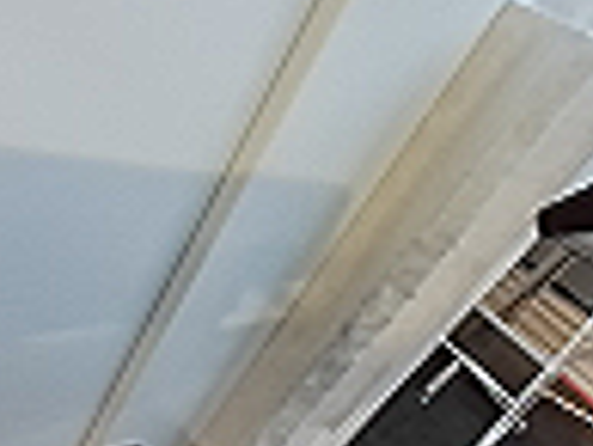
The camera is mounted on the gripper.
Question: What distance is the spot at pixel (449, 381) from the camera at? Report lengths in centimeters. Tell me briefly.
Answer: The z-distance from the camera to the spot at pixel (449, 381) is 227.4 centimeters.

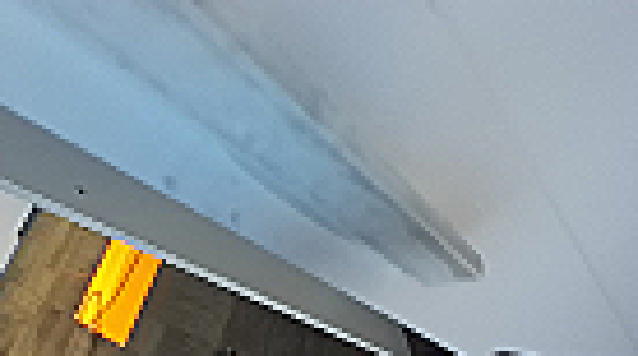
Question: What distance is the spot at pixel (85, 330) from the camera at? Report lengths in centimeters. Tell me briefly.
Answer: The z-distance from the camera to the spot at pixel (85, 330) is 203.8 centimeters.

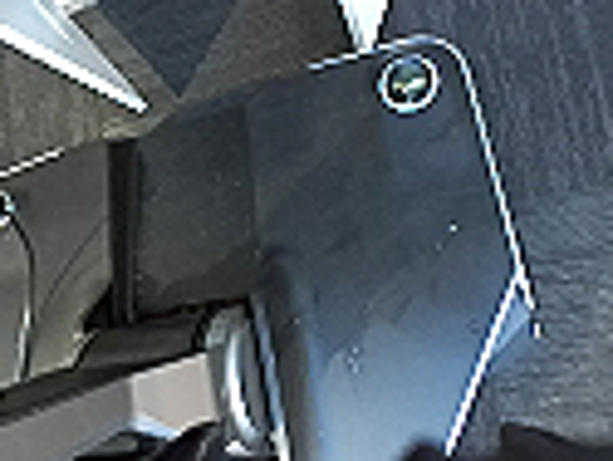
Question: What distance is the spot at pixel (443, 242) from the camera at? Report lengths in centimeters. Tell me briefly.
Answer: The z-distance from the camera to the spot at pixel (443, 242) is 40.1 centimeters.

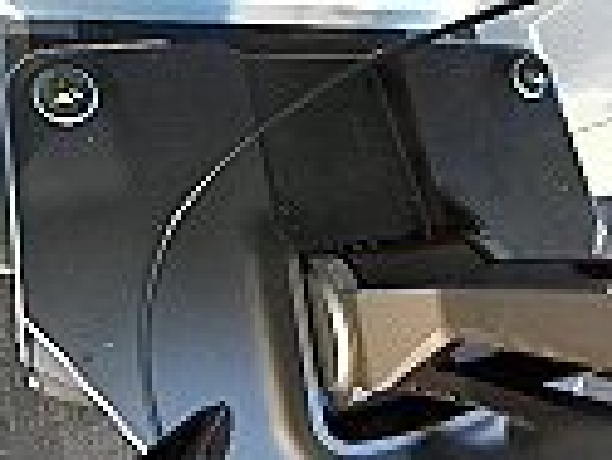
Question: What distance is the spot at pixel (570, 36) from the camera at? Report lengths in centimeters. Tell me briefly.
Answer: The z-distance from the camera to the spot at pixel (570, 36) is 71.6 centimeters.

